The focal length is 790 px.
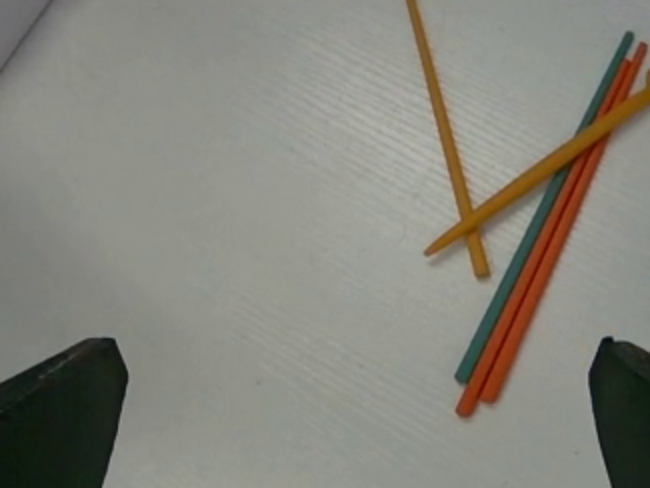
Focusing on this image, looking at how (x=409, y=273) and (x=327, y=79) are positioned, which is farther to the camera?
(x=327, y=79)

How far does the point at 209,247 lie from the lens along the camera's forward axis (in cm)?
41.9

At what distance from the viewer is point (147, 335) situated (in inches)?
16.49

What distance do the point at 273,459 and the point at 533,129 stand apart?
0.204 metres

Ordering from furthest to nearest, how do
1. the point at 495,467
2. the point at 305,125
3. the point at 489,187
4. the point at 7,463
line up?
1. the point at 305,125
2. the point at 489,187
3. the point at 495,467
4. the point at 7,463

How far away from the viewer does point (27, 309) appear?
0.446 meters

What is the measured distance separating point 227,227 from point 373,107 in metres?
0.099

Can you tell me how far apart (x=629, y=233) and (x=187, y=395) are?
0.230 m

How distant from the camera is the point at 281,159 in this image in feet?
1.372

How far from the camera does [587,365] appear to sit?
0.348 meters

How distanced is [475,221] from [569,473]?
0.395 feet

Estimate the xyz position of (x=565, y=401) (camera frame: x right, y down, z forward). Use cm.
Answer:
(10.7, 7.0, 34.8)

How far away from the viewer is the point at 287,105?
425 millimetres

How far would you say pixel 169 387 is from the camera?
0.408 meters

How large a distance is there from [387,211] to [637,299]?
0.410ft

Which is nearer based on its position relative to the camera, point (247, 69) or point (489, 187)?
point (489, 187)

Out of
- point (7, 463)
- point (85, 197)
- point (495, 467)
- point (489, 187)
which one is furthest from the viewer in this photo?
point (85, 197)

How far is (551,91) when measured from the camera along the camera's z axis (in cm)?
38.2

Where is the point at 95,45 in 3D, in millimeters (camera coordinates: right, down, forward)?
(-137, -119, 474)

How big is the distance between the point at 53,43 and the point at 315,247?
0.219 m

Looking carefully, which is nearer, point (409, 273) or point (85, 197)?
point (409, 273)

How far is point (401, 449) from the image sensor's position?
0.365 metres

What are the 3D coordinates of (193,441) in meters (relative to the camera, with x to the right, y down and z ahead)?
(-0.066, 0.099, 0.397)
